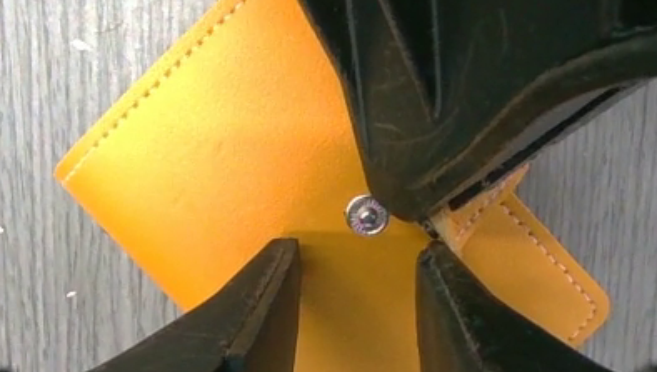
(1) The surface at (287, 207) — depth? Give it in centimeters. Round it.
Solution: Approx. 15 centimetres.
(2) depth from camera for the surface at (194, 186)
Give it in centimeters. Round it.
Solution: Approx. 15 centimetres.
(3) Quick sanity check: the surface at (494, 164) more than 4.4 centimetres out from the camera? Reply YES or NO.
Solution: YES.
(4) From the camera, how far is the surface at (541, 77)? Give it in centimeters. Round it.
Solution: Approx. 7 centimetres.
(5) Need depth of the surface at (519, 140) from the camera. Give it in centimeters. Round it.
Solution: Approx. 9 centimetres.
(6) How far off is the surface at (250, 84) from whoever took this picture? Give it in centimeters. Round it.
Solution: Approx. 15 centimetres.
